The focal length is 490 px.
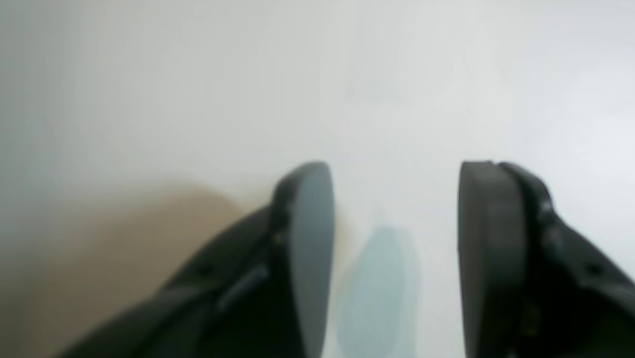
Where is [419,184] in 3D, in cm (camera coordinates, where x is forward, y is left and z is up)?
(16.1, -3.4, -0.2)

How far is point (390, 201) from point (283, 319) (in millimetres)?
77

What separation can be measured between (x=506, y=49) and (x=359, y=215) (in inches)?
2.98

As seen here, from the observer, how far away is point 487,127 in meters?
0.162

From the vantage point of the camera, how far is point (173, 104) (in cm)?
16.3

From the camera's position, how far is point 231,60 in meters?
0.163

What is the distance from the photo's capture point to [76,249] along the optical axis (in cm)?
16.3

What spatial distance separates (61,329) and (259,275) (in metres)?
0.106

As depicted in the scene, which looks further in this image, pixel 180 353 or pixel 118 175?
pixel 118 175

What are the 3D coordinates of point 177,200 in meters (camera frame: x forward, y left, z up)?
(0.162, 0.042, -0.007)

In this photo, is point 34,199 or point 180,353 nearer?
point 180,353

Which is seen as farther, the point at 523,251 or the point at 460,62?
the point at 460,62

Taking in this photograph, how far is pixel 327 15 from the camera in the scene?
0.535 ft

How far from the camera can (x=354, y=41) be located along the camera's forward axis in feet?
0.534

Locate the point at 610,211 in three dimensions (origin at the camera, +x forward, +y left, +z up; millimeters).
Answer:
(159, -103, -11)

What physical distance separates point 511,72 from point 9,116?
6.15 inches

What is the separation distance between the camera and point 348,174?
6.33 inches

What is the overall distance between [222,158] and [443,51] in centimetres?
7.9

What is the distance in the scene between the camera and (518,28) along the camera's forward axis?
0.164m

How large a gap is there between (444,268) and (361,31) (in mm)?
82

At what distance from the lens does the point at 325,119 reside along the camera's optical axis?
0.530 ft
